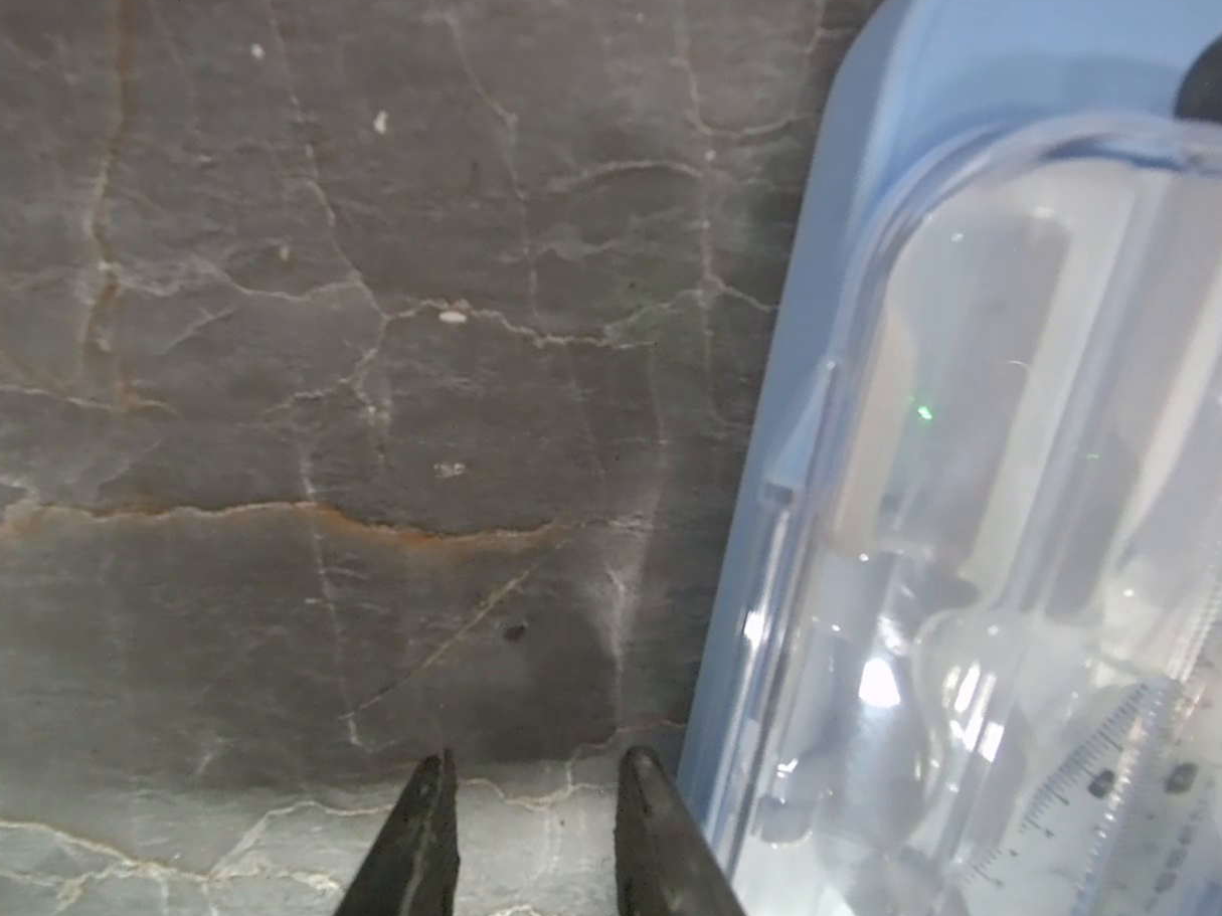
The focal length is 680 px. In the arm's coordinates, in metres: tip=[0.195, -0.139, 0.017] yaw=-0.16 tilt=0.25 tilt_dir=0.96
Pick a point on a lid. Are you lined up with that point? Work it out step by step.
Lid: at (1118, 718)
Where the gripper would land: (530, 763)
Offset right in the image ≈ 0.083 m
Offset up in the image ≈ 0.010 m
Image right, in the arm's axes = (cos(yaw), sin(yaw)) = (cos(-0.16), sin(-0.16)) = (0.987, -0.159)
Image up, in the arm's axes = (-sin(yaw), cos(yaw)) = (0.159, 0.987)
Move = offset right × image right + offset up × image up = 0.083 × (0.987, -0.159) + 0.010 × (0.159, 0.987) = (0.084, -0.003) m
New position = tip + move = (0.195, -0.139) + (0.084, -0.003) = (0.279, -0.142) m
Distance to move = √(0.084² + (-0.003)²) = 0.084 m
Lined up (within 0.02 m)? 0.084 ≥ 0.02, so no
